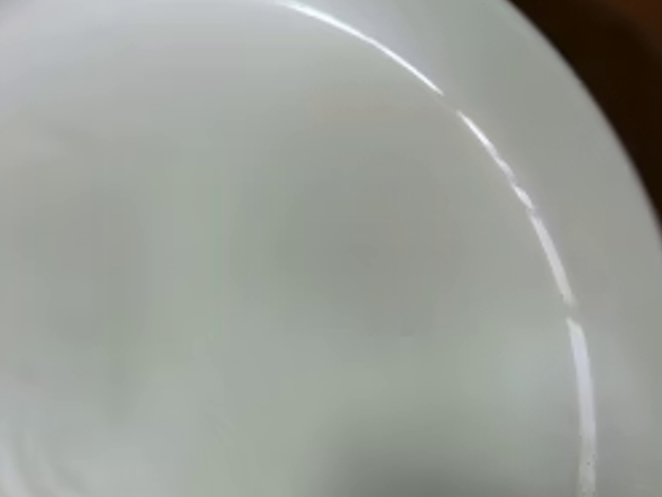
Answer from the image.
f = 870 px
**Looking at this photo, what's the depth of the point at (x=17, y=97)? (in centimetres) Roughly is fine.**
16 centimetres.

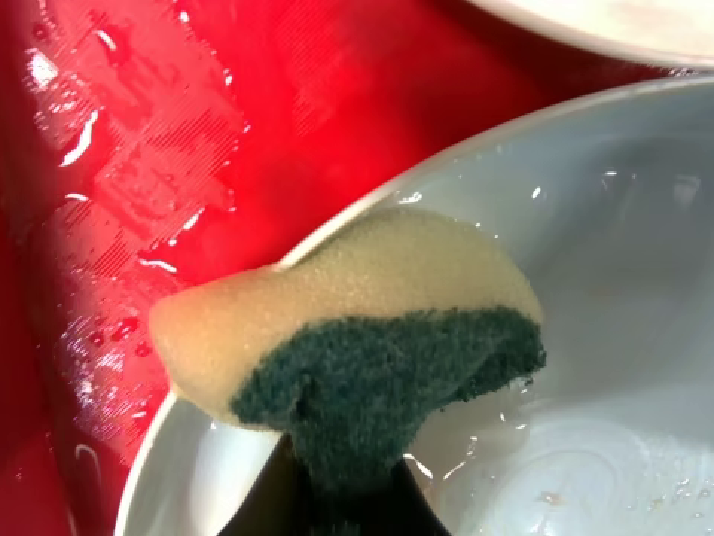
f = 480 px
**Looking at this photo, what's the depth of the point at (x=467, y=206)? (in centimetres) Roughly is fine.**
9 centimetres.

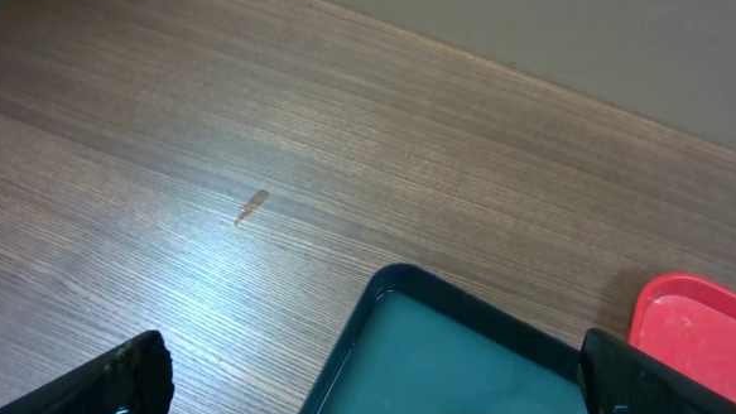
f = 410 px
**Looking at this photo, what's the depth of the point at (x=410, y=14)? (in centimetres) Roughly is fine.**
44 centimetres.

